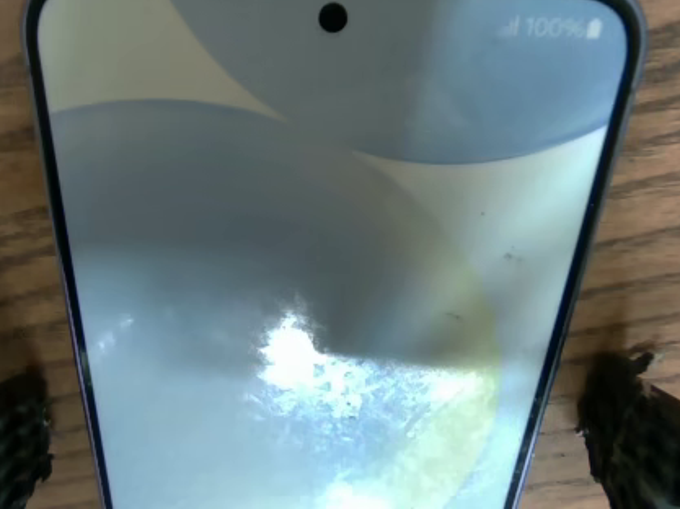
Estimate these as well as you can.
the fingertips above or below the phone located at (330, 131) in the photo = below
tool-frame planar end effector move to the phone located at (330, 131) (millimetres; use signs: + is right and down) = 5, -52
